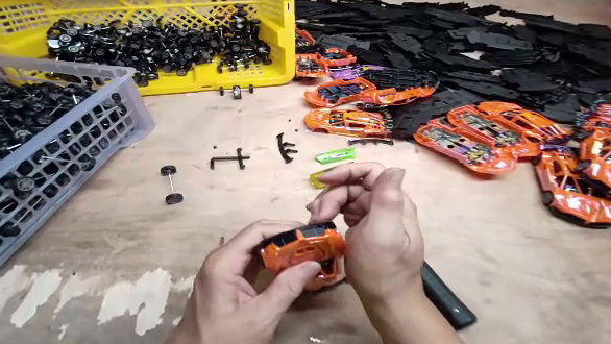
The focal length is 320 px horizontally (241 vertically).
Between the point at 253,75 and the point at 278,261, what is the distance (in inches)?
17.83

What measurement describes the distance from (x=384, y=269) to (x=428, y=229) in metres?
0.193

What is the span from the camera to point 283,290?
253 millimetres

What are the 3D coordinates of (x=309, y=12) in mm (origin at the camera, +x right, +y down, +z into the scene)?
(19, -591, 807)

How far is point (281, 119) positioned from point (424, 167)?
0.730ft

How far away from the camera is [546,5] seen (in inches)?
37.26

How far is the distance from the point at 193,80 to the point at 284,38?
0.196 metres

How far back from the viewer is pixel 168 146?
1.504 ft

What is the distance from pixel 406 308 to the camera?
24.3cm

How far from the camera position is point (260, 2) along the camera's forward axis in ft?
1.813

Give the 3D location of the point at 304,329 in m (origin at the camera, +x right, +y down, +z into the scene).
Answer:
(-0.004, 0.171, 0.338)

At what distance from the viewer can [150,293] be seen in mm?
341

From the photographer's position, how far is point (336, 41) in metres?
0.683

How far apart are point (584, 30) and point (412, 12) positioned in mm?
381

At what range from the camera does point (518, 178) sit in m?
0.468

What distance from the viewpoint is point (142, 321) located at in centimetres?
32.4

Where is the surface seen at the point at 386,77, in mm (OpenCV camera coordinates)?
(148, -226, 571)

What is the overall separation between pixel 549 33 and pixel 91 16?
0.994 m
